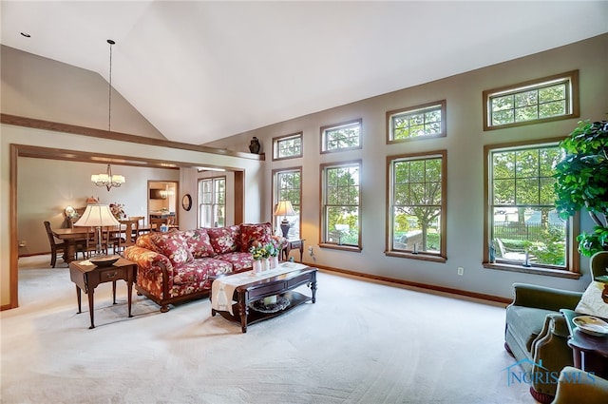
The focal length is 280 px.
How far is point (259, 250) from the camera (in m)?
3.566
